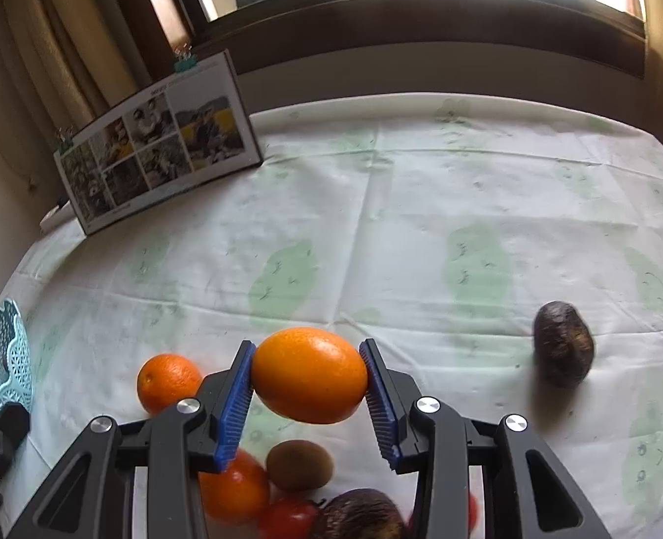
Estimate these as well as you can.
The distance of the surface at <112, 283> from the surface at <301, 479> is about 26.3 cm.
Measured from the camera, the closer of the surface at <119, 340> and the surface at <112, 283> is the surface at <119, 340>.
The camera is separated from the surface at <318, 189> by 25.9 cm.
